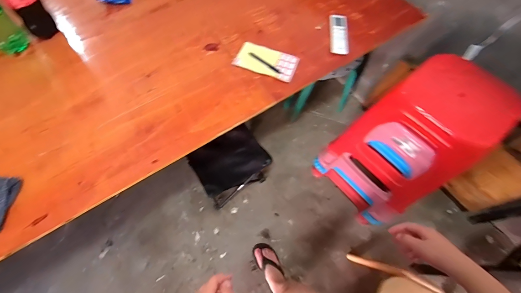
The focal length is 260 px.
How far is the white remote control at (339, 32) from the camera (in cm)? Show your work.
Opposite edges: (338, 14), (339, 54)
Real size across the line of sight ≈ 14.2 cm
Apparent size = √((339 - 338)² + (54 - 14)²) = 40 px
Depth = focal length · real size / apparent size = 260 · 14.2 / 40 = 92.3 cm
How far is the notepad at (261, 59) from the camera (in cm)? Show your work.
Opposite edges: (238, 51), (295, 70)
Real size across the line of sight ≈ 21.1 cm
Apparent size = √((295 - 238)² + (70 - 51)²) = 60 px
Depth = focal length · real size / apparent size = 260 · 21.1 / 60 = 91.4 cm
